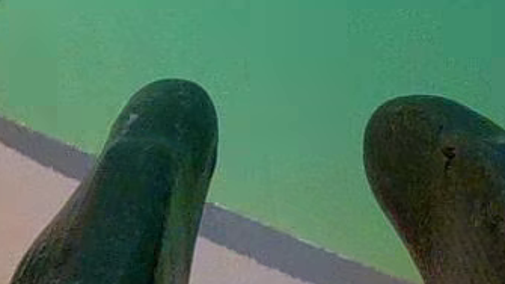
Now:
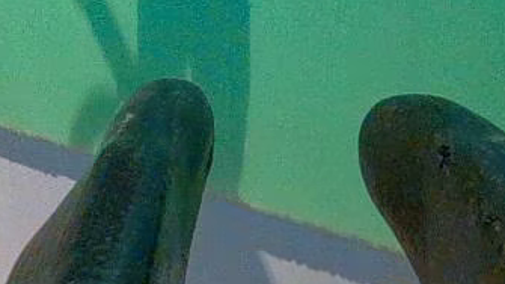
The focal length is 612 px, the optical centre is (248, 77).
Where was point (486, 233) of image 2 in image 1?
on the gripper
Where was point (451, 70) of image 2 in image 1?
hidden
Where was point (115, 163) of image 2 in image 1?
on the gripper
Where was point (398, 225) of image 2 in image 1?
on the gripper
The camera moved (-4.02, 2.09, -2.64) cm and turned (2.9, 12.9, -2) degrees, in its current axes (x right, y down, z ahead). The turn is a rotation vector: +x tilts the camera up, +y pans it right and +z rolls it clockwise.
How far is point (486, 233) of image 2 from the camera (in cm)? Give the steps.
Match in image 1: it moves with the camera, so can't triangulate
Depth by eye ≈ 6.6 cm
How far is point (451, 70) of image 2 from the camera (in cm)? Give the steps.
Match in image 1: hidden, so can't triangulate
Depth by eye ≈ 21.6 cm
